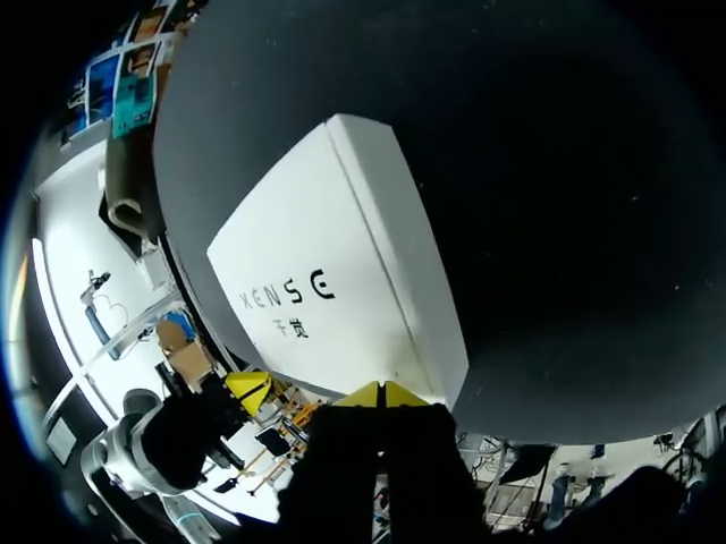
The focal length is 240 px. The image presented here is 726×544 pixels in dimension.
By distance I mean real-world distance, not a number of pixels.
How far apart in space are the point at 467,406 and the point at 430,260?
4.81 inches

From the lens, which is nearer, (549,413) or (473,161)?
(473,161)

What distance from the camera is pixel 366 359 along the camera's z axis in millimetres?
112

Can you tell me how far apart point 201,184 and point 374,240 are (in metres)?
0.294

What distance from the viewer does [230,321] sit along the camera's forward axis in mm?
381

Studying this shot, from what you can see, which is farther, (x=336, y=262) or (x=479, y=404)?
(x=479, y=404)

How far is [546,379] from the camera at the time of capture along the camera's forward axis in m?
0.109

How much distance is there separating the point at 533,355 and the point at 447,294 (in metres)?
0.062

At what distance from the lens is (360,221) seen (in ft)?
0.255

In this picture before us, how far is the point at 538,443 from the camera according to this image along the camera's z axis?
135 millimetres

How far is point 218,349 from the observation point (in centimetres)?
110.2

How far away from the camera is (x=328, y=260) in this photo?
0.094 m

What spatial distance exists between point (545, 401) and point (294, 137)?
0.236 metres

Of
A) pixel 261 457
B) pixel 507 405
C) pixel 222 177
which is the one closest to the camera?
pixel 507 405

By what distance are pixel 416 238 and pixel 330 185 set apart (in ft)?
0.132

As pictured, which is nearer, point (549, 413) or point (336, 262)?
point (336, 262)

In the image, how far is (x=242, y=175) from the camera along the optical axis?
0.166m

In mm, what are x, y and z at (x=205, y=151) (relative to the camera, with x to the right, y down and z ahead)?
(-199, -160, 186)

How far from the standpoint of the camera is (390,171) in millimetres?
83

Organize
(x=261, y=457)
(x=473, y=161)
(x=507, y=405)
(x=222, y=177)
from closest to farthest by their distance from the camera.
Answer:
(x=473, y=161) → (x=507, y=405) → (x=222, y=177) → (x=261, y=457)

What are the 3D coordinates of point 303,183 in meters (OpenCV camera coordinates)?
(-0.029, -0.041, 0.083)

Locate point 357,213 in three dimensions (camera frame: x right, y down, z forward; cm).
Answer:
(-0.7, -2.5, 7.7)

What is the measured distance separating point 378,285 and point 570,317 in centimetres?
9.4
